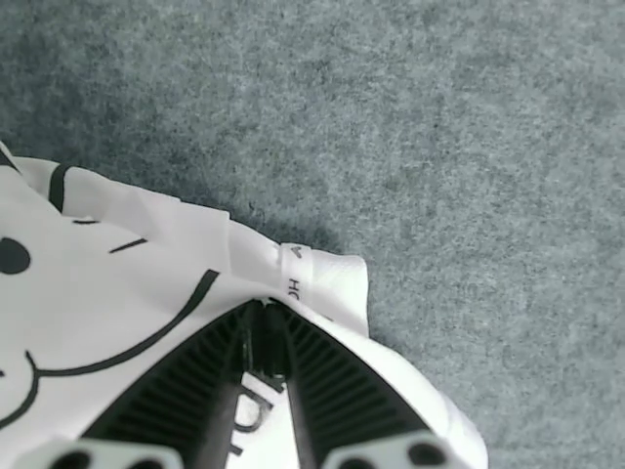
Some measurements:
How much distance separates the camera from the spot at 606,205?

172 mm.

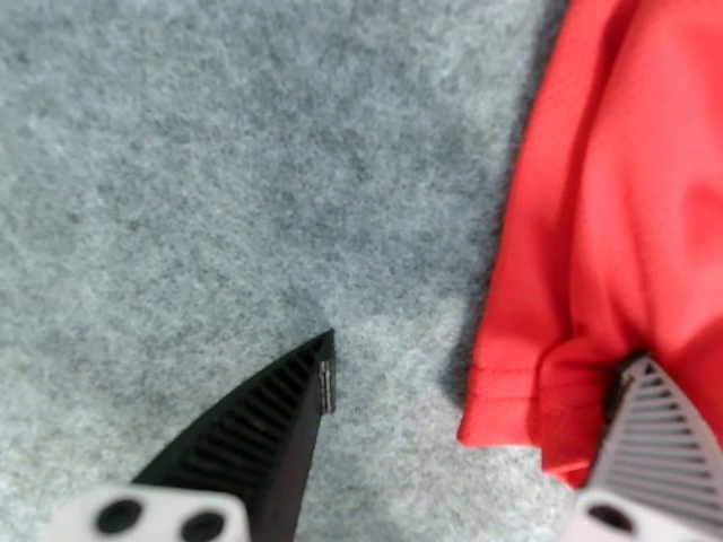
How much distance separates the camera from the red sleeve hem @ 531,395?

129 mm.

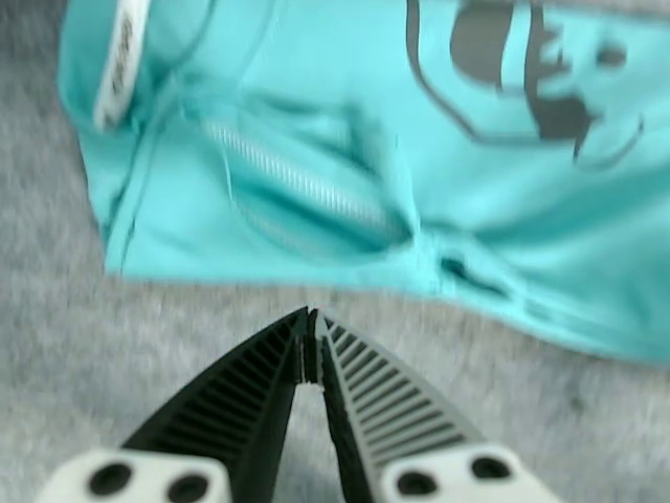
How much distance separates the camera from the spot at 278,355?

111 mm.

